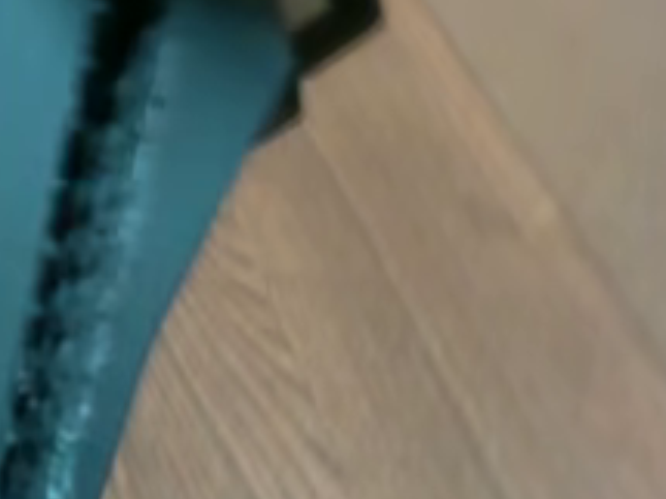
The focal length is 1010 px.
distance from camera to the point at (85,17): 9.8 centimetres
farthest of the point at (82,79) and the point at (630,314): the point at (630,314)
distance the point at (630,314) to the point at (85,17): 66.0 centimetres
the point at (398,150) z-depth: 74.0 centimetres
measured depth of the point at (221,134): 11.2 centimetres
depth at the point at (648,305): 71.5 centimetres
